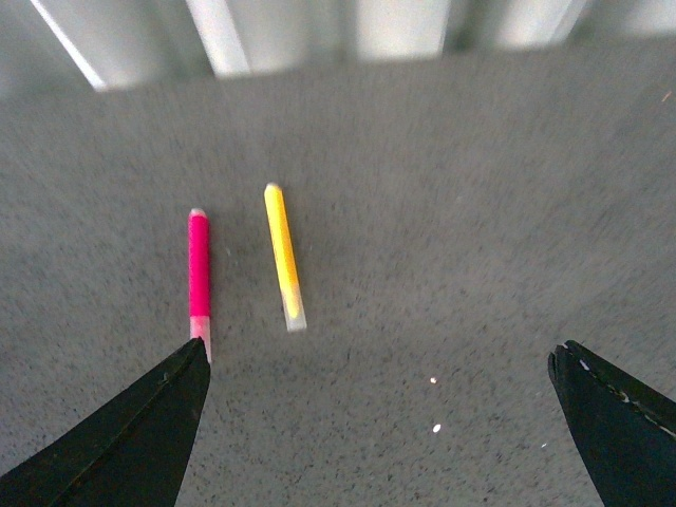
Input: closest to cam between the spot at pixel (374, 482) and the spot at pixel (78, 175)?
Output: The spot at pixel (374, 482)
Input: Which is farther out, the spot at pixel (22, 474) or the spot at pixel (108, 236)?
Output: The spot at pixel (108, 236)
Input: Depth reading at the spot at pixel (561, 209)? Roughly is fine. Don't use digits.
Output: Thirty-six centimetres
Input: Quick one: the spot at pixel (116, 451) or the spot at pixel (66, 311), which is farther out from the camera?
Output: The spot at pixel (66, 311)
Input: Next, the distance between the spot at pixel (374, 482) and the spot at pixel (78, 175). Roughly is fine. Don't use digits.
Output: Thirty-eight centimetres
